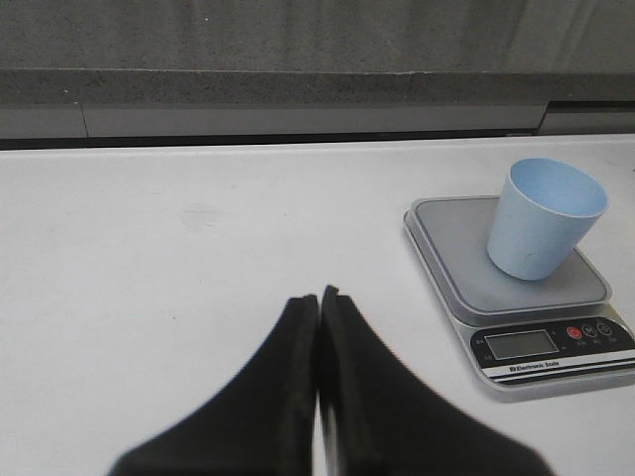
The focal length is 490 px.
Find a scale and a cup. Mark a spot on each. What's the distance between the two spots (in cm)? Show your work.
Scale: pixel (543, 337), depth ≈ 39.1 cm
Cup: pixel (526, 248), depth ≈ 38.6 cm
Difference in the image plane ≈ 7.3 cm
Depth difference = 39.1 − 38.6 = 0.5 cm
Distance = √(difference in the image plane² + depth difference²) = √(7.3² + 0.5²) = 7.3 cm
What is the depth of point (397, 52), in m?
0.590
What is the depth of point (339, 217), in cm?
50.0
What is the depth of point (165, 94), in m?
0.516
